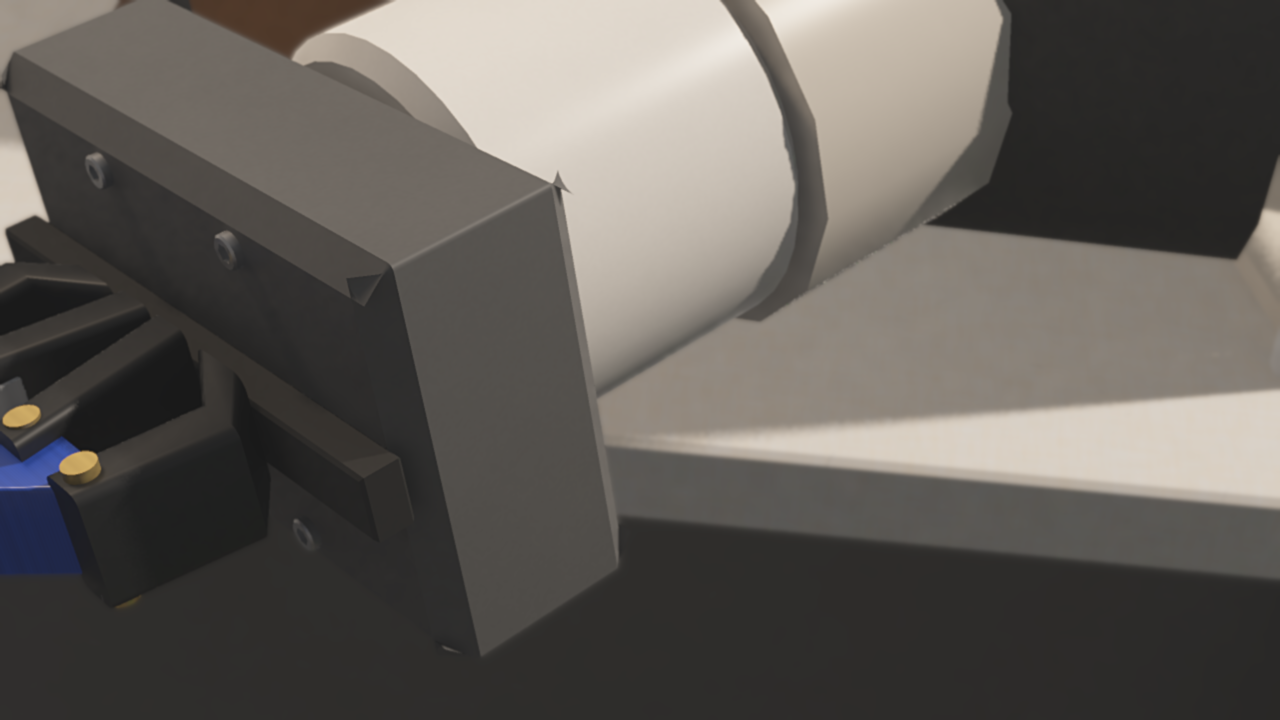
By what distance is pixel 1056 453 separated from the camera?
0.569 meters

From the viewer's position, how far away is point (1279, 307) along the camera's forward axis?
60.8 cm

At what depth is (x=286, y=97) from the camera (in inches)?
10.90

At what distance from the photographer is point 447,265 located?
0.242 m

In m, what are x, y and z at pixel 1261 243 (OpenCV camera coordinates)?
(0.186, -0.035, 0.632)

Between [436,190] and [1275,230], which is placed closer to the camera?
[436,190]

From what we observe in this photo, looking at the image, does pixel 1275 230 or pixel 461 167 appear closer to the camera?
pixel 461 167

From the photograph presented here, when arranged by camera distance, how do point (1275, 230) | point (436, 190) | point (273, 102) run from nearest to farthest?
point (436, 190), point (273, 102), point (1275, 230)

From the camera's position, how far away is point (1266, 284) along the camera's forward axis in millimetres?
616

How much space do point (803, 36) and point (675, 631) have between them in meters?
1.323

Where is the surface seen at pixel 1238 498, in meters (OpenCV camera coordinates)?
(0.158, 0.037, 0.557)

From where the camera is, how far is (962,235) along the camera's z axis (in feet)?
2.123

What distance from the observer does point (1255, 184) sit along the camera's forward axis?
32.5 centimetres

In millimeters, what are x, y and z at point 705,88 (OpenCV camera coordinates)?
(9, -37, 290)

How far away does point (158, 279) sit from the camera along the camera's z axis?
286mm

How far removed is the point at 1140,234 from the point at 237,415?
0.531ft

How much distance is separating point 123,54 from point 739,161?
0.088m

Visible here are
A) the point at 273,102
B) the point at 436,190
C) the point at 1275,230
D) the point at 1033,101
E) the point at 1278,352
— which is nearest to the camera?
the point at 436,190

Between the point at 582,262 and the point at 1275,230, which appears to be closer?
the point at 582,262

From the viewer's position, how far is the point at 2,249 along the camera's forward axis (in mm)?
637

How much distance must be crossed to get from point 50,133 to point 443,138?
0.066 meters

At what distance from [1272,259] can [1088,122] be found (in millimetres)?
326
